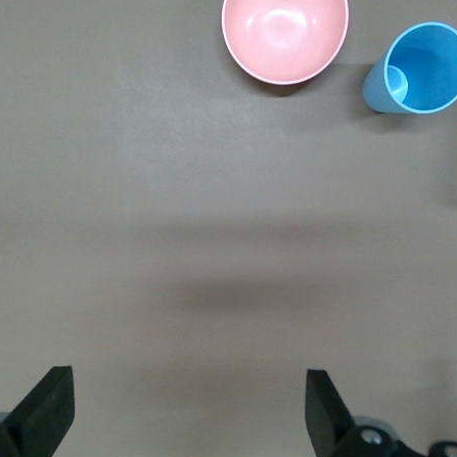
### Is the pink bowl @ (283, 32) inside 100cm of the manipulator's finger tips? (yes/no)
Yes

